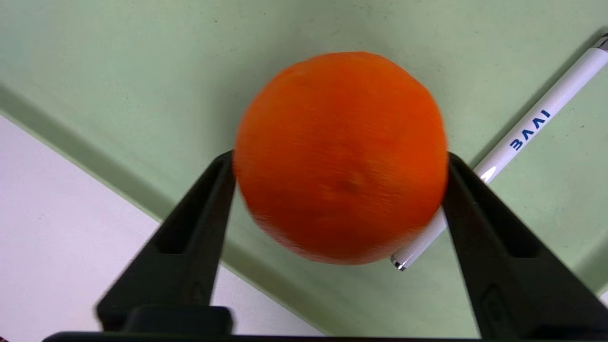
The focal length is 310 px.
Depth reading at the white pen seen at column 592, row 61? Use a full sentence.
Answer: Looking through the camera, the white pen seen at column 592, row 61 is about 12.8 cm away.
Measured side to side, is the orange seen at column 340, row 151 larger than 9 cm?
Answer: No.
